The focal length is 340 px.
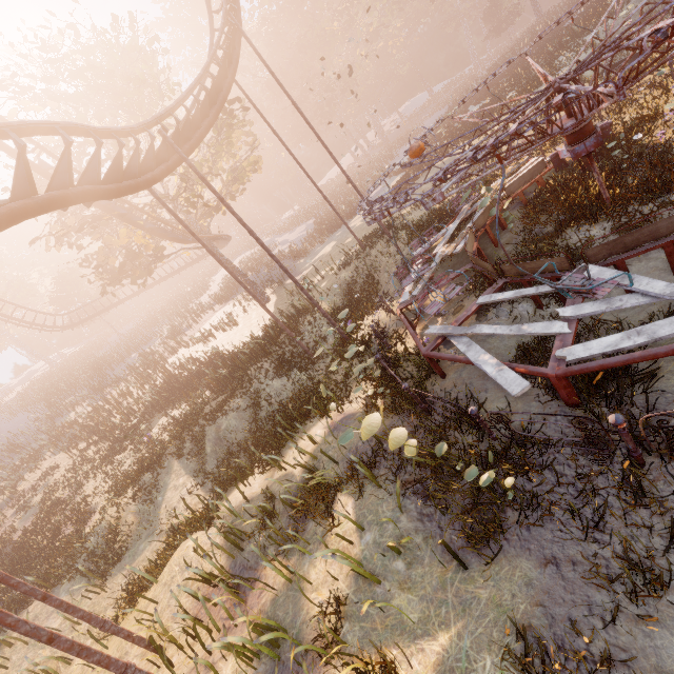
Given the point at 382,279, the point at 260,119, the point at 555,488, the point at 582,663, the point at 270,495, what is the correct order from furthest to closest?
the point at 260,119
the point at 382,279
the point at 270,495
the point at 555,488
the point at 582,663

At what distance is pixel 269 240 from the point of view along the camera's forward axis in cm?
5097

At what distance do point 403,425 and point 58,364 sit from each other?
217 feet

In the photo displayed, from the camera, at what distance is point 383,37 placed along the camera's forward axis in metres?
58.5

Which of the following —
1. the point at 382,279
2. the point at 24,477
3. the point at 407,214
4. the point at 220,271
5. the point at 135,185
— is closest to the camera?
the point at 135,185

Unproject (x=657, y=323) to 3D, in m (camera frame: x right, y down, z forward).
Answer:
(4.52, -0.19, 4.75)

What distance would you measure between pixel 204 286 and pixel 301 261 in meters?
19.6

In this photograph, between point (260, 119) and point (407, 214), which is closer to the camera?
point (407, 214)

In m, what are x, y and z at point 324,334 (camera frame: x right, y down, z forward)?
(-0.56, -0.12, 15.68)

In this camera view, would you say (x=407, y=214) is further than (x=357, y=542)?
Yes

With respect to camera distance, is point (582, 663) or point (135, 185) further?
point (135, 185)

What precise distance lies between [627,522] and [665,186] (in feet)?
24.5

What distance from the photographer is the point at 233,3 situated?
14688 mm

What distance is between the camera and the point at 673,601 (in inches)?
137

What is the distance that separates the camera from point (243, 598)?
7.60m

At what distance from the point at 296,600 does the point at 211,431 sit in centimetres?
908

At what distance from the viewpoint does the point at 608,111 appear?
13.0 metres

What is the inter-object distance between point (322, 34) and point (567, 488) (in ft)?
221

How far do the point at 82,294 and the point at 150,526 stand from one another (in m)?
47.7

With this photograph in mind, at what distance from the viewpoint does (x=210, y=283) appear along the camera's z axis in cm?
4975

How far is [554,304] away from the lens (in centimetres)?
794

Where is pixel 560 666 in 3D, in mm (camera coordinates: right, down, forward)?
(2432, 3576, 3662)

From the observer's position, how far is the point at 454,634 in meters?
4.49
